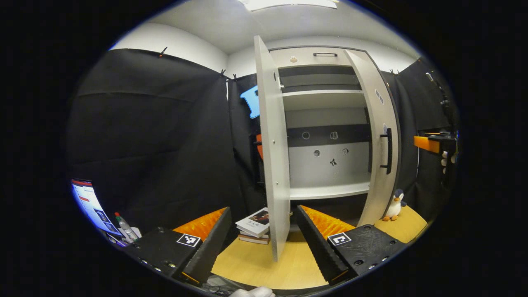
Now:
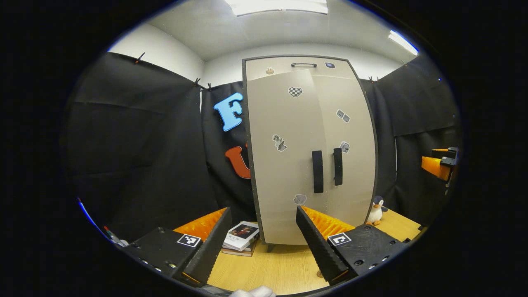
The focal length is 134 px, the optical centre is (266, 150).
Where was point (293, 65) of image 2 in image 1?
[315, 54]
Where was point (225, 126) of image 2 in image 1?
[251, 113]
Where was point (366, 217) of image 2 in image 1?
[385, 211]
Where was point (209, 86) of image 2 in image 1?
[235, 76]
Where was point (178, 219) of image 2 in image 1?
[199, 203]
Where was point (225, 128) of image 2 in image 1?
[252, 116]
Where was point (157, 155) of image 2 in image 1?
[184, 140]
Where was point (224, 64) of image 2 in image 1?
[247, 56]
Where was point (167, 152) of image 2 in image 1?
[194, 138]
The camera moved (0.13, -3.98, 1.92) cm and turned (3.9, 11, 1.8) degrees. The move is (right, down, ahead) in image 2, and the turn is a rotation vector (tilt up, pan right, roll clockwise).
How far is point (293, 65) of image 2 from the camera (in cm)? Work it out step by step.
In image 1: (315, 54)
Lens distortion: too large to triangulate
Depth ≈ 42.5 cm
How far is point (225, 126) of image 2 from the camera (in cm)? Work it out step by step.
In image 1: (251, 113)
Lens distortion: too large to triangulate
Depth ≈ 105.0 cm
